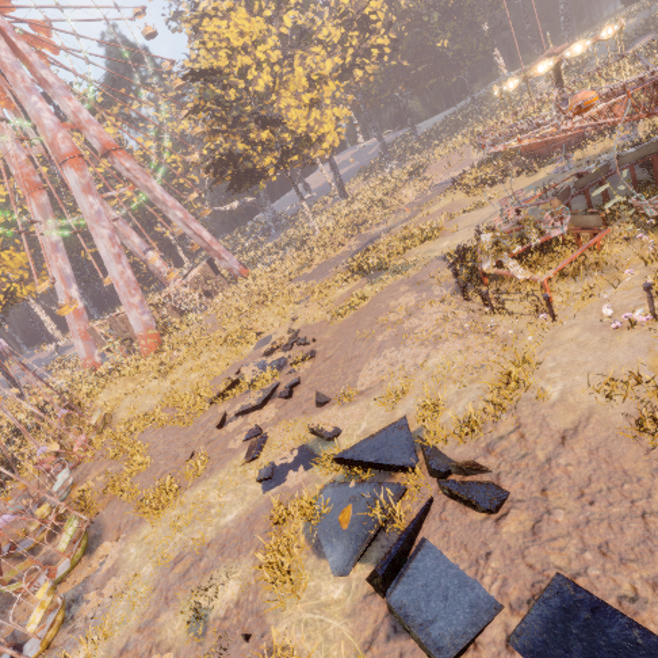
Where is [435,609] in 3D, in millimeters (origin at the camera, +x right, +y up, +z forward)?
(1429, -3790, 5482)

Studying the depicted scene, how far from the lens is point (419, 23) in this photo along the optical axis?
2604 inches

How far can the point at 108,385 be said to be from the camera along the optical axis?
28212mm

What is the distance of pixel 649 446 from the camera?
614 centimetres

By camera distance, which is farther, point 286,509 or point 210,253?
point 210,253

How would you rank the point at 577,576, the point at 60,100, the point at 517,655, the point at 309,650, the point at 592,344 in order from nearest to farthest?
1. the point at 517,655
2. the point at 577,576
3. the point at 309,650
4. the point at 592,344
5. the point at 60,100

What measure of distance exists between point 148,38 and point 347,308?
166 ft

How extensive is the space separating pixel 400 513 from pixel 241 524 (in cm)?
407

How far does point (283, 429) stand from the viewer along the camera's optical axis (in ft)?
41.2

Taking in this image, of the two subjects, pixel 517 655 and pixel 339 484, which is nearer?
pixel 517 655

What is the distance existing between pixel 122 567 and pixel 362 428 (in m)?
6.98

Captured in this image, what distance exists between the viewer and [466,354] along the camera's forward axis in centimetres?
1052

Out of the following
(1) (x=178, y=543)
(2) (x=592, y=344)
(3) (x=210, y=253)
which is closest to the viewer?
(2) (x=592, y=344)

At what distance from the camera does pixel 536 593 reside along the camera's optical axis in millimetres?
5096

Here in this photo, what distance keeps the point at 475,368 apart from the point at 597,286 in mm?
3807

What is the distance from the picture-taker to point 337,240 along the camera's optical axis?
41367 mm

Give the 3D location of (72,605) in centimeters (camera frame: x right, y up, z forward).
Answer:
(-620, -673, 1025)

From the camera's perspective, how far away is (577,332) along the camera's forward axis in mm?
9120

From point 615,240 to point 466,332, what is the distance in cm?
524

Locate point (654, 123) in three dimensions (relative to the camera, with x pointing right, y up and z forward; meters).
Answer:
(16.40, 10.22, 21.98)

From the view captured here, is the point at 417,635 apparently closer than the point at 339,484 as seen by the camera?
Yes

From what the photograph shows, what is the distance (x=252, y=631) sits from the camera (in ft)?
22.5

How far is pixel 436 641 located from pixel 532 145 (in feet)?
106
